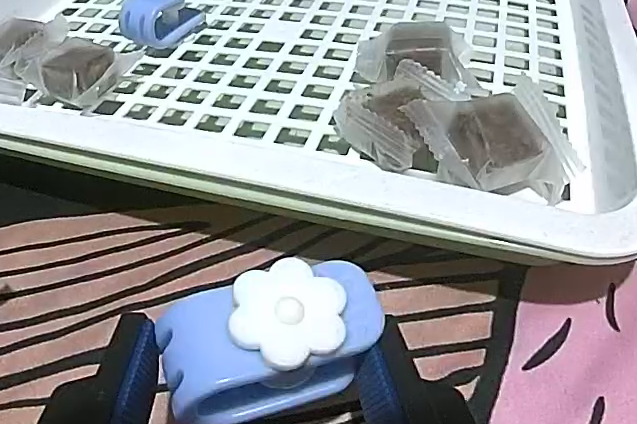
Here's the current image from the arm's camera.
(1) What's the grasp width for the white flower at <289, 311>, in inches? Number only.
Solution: 0.8
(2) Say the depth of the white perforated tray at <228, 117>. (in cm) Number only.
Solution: 23.1
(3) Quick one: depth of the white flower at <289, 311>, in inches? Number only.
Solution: 4.2
